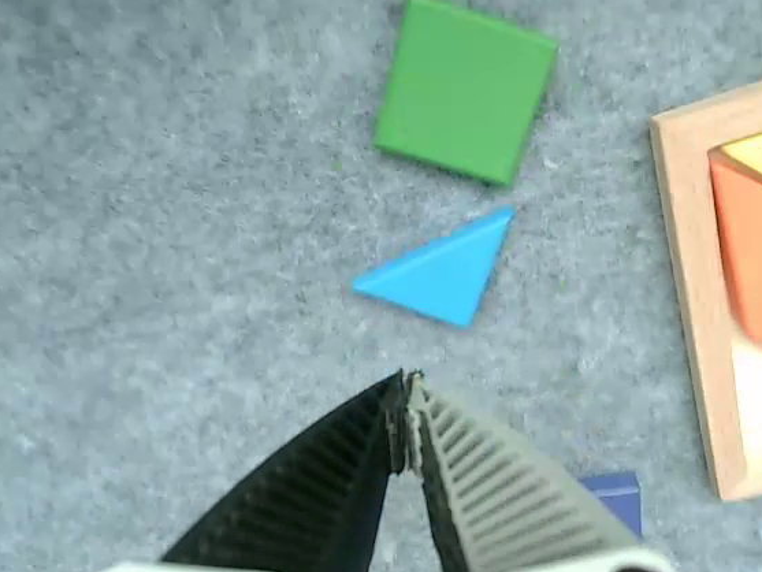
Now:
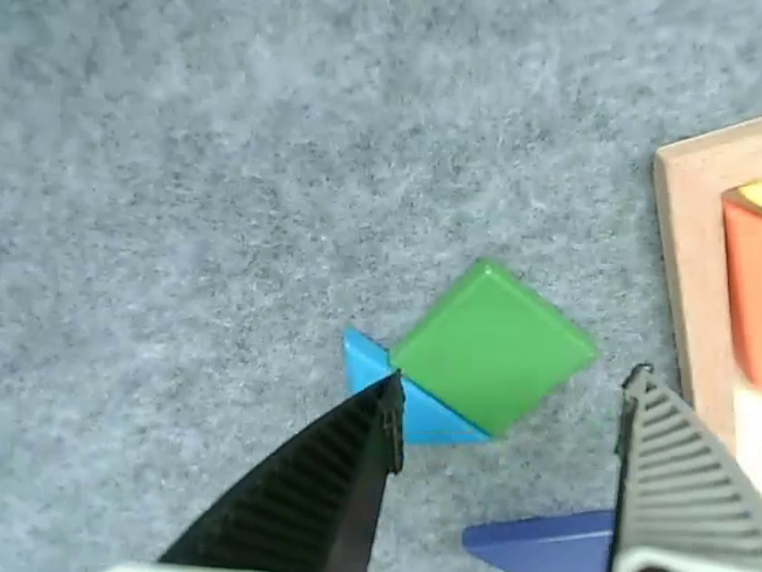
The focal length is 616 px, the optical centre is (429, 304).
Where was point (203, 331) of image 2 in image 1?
[268, 284]
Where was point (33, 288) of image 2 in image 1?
[131, 241]
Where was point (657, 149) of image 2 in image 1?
[652, 117]
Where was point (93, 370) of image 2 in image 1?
[175, 321]
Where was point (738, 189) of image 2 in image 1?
[721, 147]
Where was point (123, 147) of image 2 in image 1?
[216, 117]
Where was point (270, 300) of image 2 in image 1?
[327, 254]
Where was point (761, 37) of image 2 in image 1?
[733, 22]
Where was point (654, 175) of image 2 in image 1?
[651, 139]
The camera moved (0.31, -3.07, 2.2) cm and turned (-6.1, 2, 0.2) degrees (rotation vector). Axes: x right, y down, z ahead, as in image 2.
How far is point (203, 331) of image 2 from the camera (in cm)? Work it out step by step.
Match in image 1: (268, 284)
Lens distortion: small
With the camera's turn undone = (268, 284) rotated by (6.1, -2, -0.2) degrees = (243, 218)
Disparity in y = 218 − 331 = -113 px
Pixels from centre = 218 − 304 = -86 px
Depth = (focal length × move down − pixels from centre × move ahead) / disparity = (616 × (-3.07) − (-86) × 2.2) / (-113) = (-1891.12 − (-189.2)) / (-113) = -1701.92 / (-113) = 15.1 cm
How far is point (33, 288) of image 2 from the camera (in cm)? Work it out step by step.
Match in image 1: (131, 241)
Lens distortion: small
With the camera's turn undone = (131, 241) rotated by (6.1, -2, -0.2) degrees = (98, 173)
Disparity in y = 173 − 288 = -115 px
Pixels from centre = 173 − 304 = -131 px
Depth = (focal length × move down − pixels from centre × move ahead) / disparity = (616 × (-3.07) − (-131) × 2.2) / (-115) = (-1891.12 − (-288.2)) / (-115) = -1602.92 / (-115) = 13.9 cm
